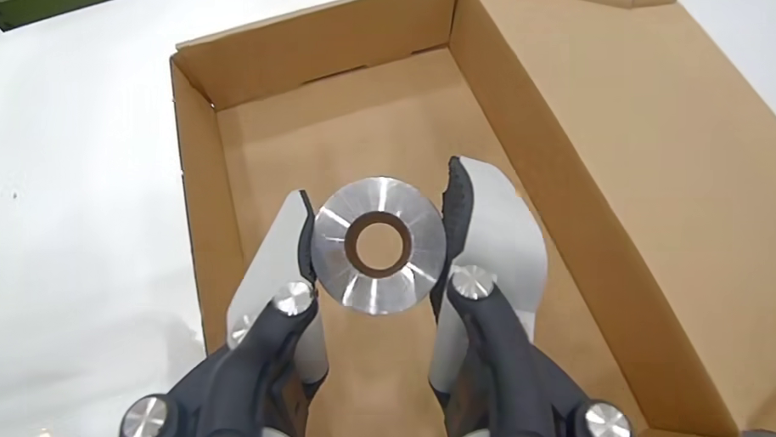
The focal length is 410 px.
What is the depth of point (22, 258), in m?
0.283
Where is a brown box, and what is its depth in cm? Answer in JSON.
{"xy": [717, 296], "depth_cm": 19.7}
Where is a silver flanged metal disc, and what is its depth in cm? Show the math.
Pixel: (396, 286)
Edge pixels: (378, 177), (378, 314)
Size in pixels = 314 - 177 = 137 px
Real size ≈ 3.8 cm
Distance from the camera = focal length * real size / size in pixels = 410 * 3.8 / 137 = 11.4 cm
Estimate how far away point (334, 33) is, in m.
0.300
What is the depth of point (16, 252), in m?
0.285
